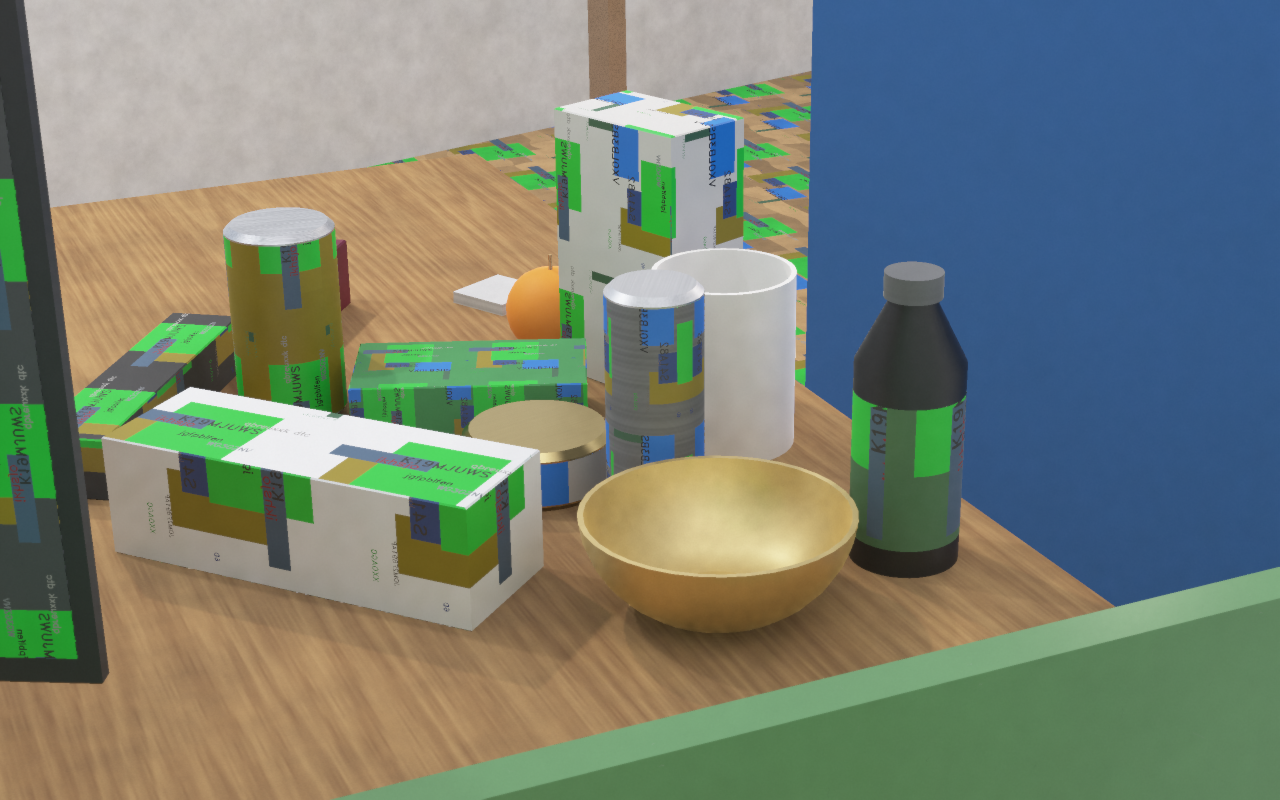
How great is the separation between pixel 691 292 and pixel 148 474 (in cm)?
29.5

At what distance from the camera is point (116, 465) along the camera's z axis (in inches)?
41.72

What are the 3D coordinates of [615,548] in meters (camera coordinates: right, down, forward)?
(-0.012, 0.075, 1.033)

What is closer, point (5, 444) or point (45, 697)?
point (5, 444)

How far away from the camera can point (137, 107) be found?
431.4 centimetres

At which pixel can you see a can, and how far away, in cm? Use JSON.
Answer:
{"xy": [653, 368], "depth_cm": 105.7}

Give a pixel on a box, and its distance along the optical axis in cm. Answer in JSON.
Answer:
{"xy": [328, 505], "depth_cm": 100.8}

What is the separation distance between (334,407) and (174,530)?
0.664 feet

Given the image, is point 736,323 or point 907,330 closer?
point 907,330

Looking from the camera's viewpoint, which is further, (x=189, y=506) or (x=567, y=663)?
(x=189, y=506)

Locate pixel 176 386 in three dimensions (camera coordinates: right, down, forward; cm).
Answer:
(-27.8, -0.8, 122.3)

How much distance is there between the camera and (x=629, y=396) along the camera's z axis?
106.6cm

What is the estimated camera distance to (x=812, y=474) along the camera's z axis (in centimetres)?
104.3

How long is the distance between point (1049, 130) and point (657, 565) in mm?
695

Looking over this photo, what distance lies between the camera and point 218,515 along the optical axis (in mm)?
1042

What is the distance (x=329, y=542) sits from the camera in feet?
3.334

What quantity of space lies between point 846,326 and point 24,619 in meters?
1.242

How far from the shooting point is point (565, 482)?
1.116 m

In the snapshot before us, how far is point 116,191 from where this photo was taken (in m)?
4.339
